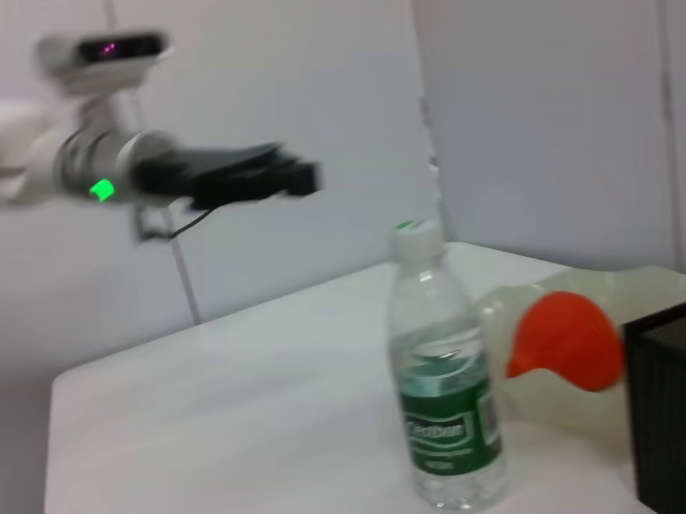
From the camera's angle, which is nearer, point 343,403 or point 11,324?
point 343,403

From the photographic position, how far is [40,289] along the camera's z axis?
2.653 ft

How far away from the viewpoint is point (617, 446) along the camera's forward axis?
43.3cm

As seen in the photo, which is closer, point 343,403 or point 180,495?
point 180,495

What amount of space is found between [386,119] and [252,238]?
0.268 m

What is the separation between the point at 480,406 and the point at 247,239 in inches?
23.00

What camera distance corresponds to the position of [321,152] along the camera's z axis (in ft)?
3.072

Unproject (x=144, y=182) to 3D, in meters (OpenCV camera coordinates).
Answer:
(-0.152, -0.056, 0.482)

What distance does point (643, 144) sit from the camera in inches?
26.70

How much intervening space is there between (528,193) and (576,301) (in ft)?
1.202

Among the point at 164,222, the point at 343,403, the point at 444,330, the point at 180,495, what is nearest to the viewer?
the point at 444,330

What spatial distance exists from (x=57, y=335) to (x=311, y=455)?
0.468 meters

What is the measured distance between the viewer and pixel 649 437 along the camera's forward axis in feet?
1.157

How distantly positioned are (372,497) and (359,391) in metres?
0.163

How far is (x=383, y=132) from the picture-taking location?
971mm

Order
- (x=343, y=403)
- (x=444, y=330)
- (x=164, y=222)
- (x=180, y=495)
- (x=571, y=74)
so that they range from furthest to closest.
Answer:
(x=164, y=222) → (x=571, y=74) → (x=343, y=403) → (x=180, y=495) → (x=444, y=330)

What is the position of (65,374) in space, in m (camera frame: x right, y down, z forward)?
(-0.358, 0.146, 0.824)

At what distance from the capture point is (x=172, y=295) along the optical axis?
2.902 ft

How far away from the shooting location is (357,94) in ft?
3.087

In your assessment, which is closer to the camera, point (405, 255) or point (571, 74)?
point (405, 255)

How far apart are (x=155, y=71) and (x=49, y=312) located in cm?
32.9

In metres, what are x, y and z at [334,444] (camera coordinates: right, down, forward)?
(-0.012, 0.148, 0.517)

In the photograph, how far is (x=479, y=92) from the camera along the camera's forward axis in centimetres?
87.5
